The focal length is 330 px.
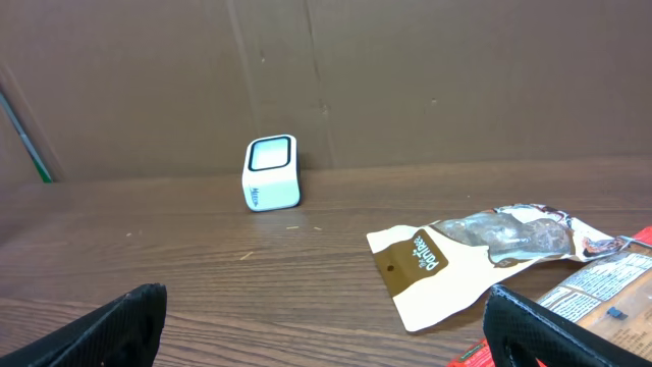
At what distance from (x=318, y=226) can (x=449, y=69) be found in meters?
0.332

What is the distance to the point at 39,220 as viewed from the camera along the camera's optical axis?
671 millimetres

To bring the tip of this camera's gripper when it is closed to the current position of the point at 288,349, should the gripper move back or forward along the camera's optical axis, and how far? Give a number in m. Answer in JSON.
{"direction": "forward", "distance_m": 0.207}

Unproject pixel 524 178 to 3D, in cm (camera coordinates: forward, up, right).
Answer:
(50.7, 0.5, 31.1)

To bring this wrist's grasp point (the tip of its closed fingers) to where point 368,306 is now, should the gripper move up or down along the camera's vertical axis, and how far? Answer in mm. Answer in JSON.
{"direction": "down", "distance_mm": 90}

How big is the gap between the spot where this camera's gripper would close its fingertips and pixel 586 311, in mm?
264

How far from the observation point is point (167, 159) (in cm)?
78.7

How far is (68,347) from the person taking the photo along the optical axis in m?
0.061

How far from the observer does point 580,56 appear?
1.583 feet

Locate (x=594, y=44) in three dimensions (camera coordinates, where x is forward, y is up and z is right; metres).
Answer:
(0.472, 0.199, 0.391)

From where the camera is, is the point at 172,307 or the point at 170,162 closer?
the point at 172,307

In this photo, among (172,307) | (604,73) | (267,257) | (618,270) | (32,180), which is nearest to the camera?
(618,270)

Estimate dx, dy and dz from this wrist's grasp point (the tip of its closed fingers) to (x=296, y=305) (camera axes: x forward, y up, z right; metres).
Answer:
(0.254, -0.095, -0.027)

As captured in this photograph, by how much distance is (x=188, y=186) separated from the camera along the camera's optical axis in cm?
70.7

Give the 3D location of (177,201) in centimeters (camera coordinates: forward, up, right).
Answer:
(64.4, -3.7, -28.4)

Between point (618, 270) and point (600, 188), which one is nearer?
point (618, 270)

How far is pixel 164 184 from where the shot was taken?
74.4 cm

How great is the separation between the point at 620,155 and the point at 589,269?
35.6 centimetres

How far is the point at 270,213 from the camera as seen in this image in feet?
1.776

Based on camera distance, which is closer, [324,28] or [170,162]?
[324,28]

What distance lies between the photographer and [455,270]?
0.318 meters

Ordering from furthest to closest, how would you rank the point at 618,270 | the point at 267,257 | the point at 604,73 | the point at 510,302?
the point at 604,73 > the point at 267,257 > the point at 618,270 > the point at 510,302

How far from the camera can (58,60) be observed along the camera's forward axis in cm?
74.6

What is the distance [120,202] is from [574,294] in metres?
0.756

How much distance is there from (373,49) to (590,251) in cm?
41.4

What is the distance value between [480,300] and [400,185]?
267mm

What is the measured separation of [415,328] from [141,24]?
2.354 feet
